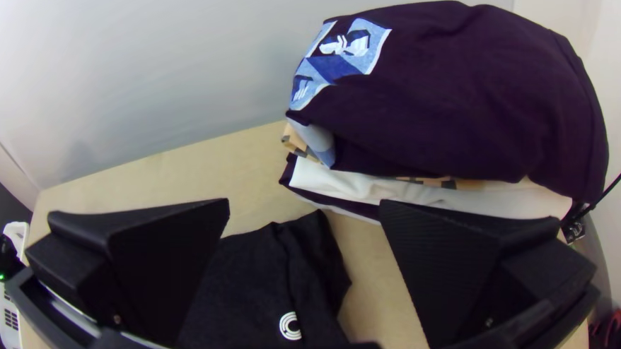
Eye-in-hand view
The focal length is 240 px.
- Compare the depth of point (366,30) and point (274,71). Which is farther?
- Point (274,71)
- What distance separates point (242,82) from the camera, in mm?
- 459 mm
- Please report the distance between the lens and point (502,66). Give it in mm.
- 130 mm
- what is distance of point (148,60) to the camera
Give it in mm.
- 362 mm
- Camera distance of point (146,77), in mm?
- 390 mm
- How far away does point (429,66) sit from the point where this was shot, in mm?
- 152 mm
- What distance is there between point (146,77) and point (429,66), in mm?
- 507 mm
